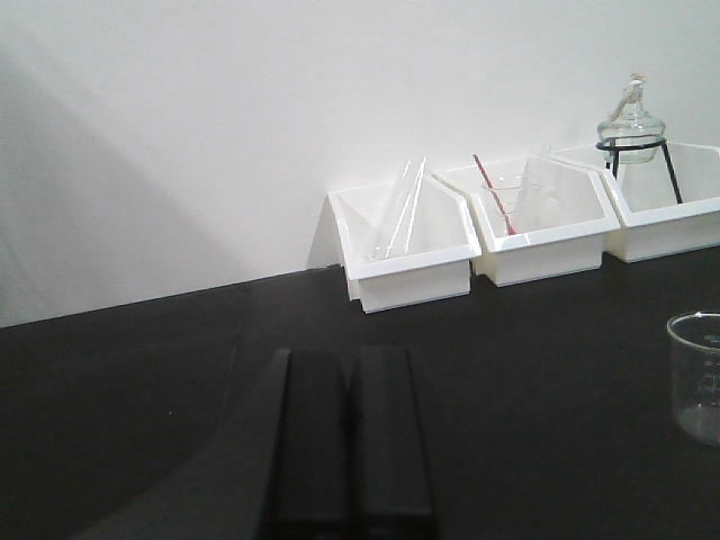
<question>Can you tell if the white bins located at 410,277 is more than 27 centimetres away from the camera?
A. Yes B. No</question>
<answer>A.</answer>
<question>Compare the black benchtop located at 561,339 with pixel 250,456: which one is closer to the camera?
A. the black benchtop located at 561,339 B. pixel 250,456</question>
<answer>B.</answer>
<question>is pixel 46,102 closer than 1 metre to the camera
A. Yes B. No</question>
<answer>A.</answer>
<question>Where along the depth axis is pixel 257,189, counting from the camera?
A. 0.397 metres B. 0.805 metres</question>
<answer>B.</answer>
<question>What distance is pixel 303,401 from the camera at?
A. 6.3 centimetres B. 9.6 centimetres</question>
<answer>B.</answer>
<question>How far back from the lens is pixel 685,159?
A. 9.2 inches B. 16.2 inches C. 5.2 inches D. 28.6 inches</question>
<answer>D.</answer>
